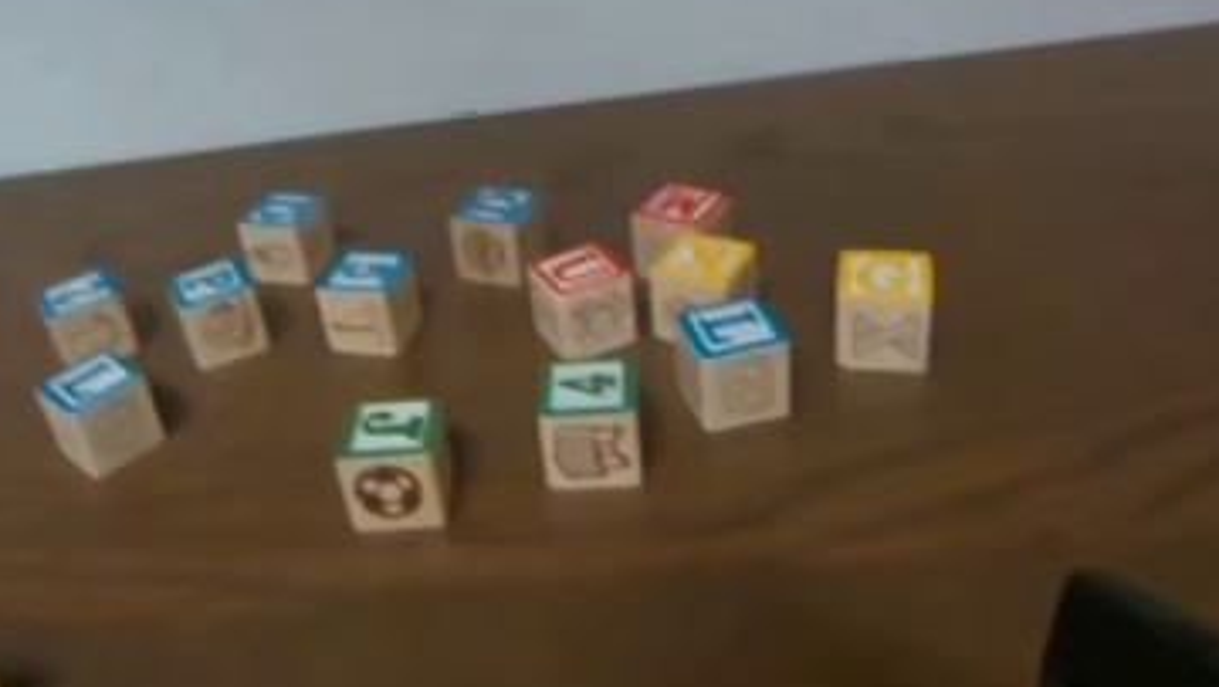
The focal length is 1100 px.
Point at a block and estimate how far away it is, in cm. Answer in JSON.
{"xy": [580, 279], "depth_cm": 40.1}
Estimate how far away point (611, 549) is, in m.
0.327
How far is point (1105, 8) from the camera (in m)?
0.588
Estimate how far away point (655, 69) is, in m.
0.610
